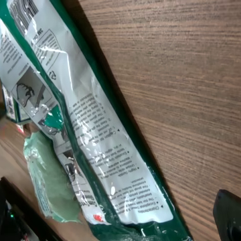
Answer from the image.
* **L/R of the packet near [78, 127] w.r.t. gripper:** left
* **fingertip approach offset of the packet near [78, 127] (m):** 0.10
